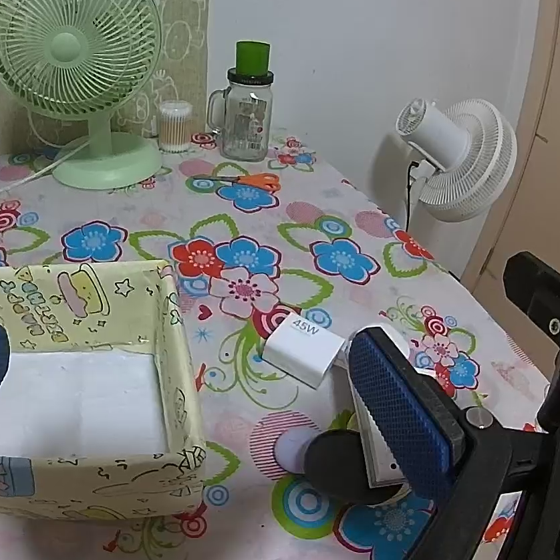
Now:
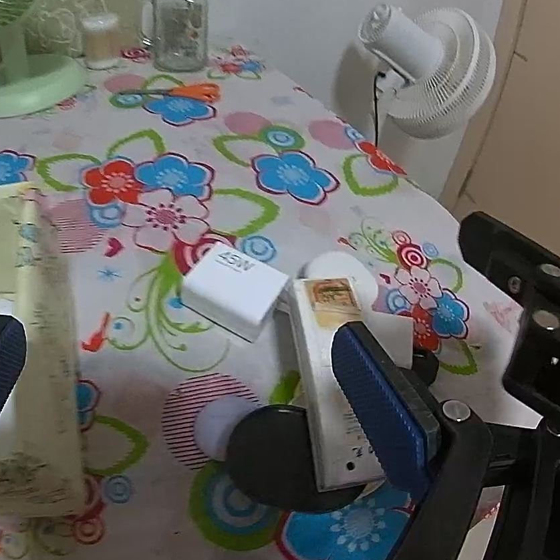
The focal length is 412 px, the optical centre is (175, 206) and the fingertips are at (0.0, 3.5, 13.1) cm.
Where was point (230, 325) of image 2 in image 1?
[299, 376]
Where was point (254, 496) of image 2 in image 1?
[319, 498]
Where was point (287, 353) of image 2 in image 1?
[341, 397]
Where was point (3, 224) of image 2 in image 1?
[138, 291]
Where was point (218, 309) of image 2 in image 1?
[290, 363]
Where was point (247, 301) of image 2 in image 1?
[314, 357]
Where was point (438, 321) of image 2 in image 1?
[454, 375]
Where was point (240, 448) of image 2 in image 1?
[313, 459]
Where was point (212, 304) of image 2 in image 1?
[286, 359]
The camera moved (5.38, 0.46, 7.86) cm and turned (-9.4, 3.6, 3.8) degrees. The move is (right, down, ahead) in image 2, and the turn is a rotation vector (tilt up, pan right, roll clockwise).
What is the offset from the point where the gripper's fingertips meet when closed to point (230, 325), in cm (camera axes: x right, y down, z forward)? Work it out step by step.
In image 1: (299, 376)
Lens distortion: too large to triangulate
Depth ≈ 24.5 cm
Right of the camera ≈ 3.3 cm
Down from the camera ≈ 7.4 cm
Offset = (right, down, depth) - fingertips = (3.3, 7.4, 24.5) - (0.0, 3.5, 13.1) = (3.3, 3.9, 11.4) cm
Between the fingers? no
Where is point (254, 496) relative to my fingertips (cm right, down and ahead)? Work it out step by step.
In image 1: (319, 498)
Lens distortion: too large to triangulate
Depth ≈ 14.9 cm
Right of the camera ≈ 3.5 cm
Down from the camera ≈ 13.1 cm
Offset = (right, down, depth) - fingertips = (3.5, 13.1, 14.9) - (0.0, 3.5, 13.1) = (3.5, 9.6, 1.8) cm
Between the fingers? no
